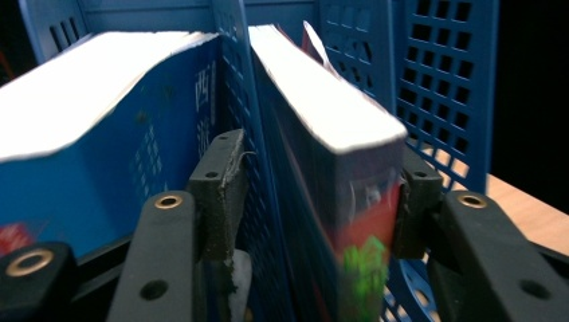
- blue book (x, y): 101,134
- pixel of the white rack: White rack not found.
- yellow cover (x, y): Yellow cover not found.
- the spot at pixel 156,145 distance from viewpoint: 4 inches.
